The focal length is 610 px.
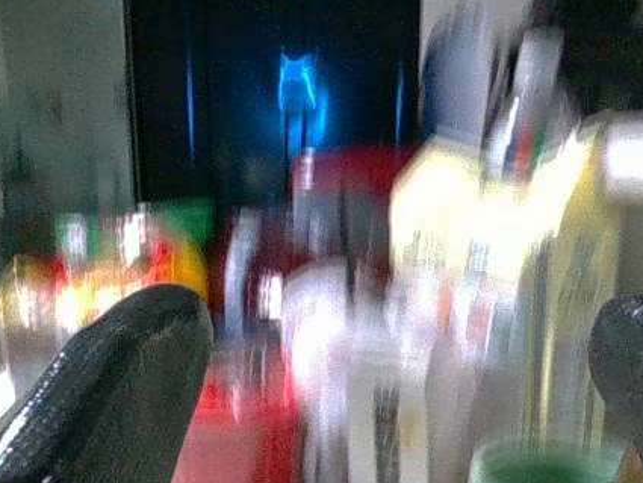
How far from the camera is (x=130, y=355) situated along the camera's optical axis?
73 millimetres

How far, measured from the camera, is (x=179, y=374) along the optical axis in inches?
3.40

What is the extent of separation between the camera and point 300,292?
39.4cm

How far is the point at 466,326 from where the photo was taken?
371mm

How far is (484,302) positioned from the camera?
14.99 inches

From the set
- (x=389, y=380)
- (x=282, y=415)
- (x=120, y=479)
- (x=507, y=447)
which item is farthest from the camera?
(x=282, y=415)

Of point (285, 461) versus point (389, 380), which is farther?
point (285, 461)

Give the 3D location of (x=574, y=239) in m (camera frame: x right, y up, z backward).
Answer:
(0.152, 0.001, -0.358)

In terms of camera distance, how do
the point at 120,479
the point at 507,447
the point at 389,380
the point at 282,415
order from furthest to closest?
the point at 282,415, the point at 389,380, the point at 507,447, the point at 120,479

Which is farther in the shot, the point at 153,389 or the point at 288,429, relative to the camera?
the point at 288,429

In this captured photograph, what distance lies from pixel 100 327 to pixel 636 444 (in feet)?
0.257

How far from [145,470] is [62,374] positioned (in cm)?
1.6

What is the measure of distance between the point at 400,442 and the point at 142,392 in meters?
0.296

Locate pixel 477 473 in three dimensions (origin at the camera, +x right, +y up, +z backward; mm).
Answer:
(73, -108, -274)

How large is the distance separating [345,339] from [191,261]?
19.5 centimetres

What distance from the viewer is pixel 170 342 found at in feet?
0.272

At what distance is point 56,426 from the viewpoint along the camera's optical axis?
62mm

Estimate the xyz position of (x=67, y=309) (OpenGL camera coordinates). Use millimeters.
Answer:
(-188, -51, -455)

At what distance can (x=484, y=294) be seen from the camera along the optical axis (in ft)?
1.249

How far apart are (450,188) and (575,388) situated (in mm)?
159

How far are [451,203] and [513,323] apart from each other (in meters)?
0.093

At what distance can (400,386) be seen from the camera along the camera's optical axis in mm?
334

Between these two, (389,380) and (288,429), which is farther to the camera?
(288,429)
